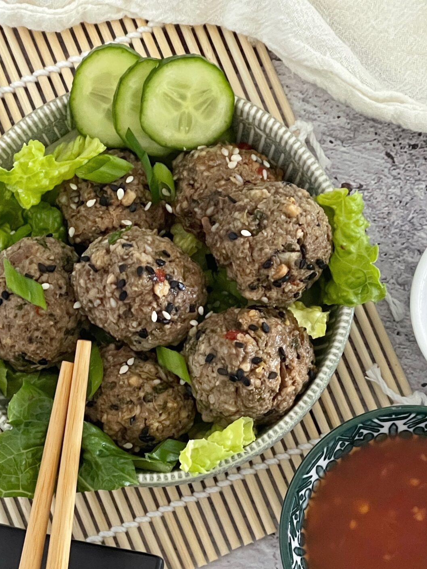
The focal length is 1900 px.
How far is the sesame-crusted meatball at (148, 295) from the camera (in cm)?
60.6
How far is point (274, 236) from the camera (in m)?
0.58
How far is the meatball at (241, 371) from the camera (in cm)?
59.8
